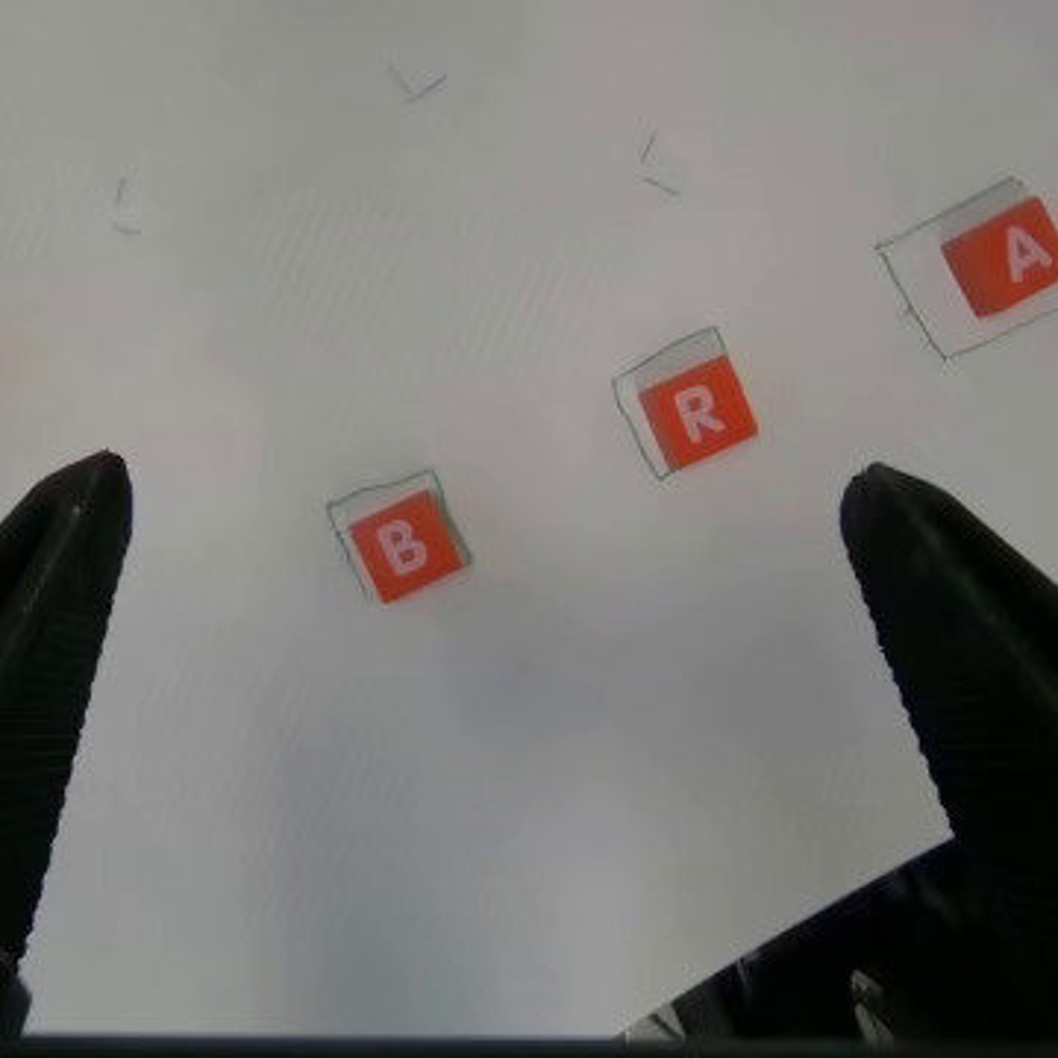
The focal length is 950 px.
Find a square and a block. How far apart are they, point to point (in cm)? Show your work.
Square: at (395, 524), depth ≈ 31.8 cm
Block: at (1006, 260), depth ≈ 32.1 cm
Offset across the image ≈ 22.7 cm
Depth offset = 32.1 - 31.8 = 0.3 cm
Straight-line distance = √(offset across the image² + depth offset²) = √(22.7² + 0.3²) = 22.7 cm
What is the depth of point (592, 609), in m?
0.336
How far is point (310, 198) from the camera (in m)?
0.328
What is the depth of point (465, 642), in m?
0.335
